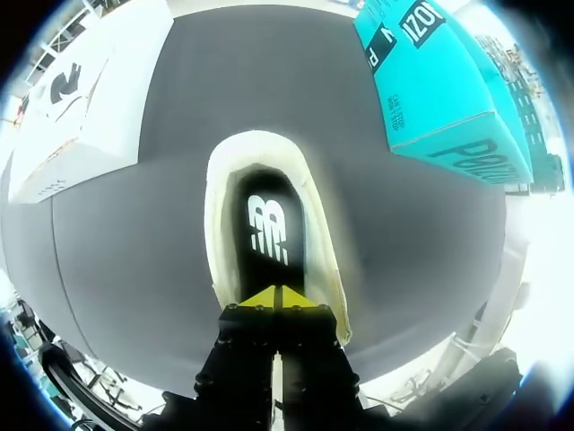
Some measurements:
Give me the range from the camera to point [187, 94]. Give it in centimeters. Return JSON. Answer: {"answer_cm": 17.2}
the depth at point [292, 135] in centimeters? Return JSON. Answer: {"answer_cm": 18.8}
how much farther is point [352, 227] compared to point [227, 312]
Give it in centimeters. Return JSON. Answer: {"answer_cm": 12.0}
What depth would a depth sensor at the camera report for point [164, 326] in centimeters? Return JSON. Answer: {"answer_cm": 18.3}
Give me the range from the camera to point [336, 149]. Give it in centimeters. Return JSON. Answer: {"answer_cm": 19.5}
